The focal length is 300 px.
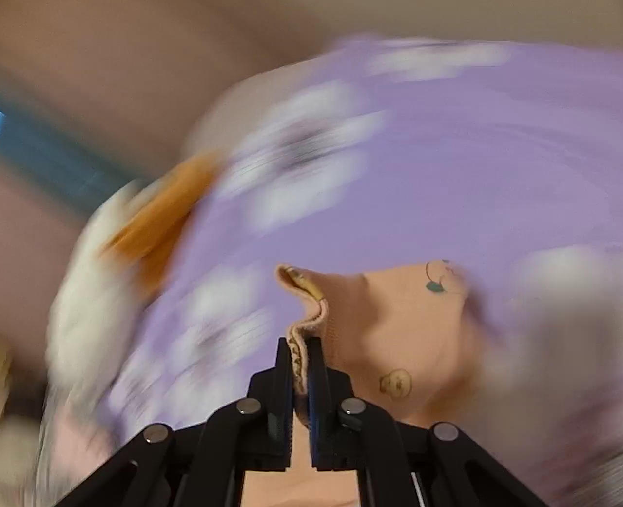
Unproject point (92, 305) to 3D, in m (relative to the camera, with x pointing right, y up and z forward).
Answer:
(-0.436, -0.098, 0.477)

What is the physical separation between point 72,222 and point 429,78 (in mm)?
1434

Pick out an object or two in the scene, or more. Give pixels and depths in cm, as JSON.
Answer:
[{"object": "bedspread", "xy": [470, 187], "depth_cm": 21.3}]

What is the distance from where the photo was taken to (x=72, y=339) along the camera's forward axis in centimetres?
48.7

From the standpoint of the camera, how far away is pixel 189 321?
467mm

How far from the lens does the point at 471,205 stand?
205 mm

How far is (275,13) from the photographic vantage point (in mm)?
961

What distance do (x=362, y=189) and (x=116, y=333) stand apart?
54.0 cm

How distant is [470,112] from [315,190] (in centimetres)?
23.1

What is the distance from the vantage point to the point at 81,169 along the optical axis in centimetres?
95.8

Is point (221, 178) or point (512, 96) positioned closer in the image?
point (512, 96)

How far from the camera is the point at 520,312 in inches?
5.94

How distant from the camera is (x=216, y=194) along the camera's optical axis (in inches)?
20.63

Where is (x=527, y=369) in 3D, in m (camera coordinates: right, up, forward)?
(0.132, -0.067, 0.137)

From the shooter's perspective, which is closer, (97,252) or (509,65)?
(509,65)

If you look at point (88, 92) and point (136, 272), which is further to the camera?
point (88, 92)

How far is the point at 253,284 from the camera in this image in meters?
0.410

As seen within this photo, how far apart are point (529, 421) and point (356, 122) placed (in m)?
0.392
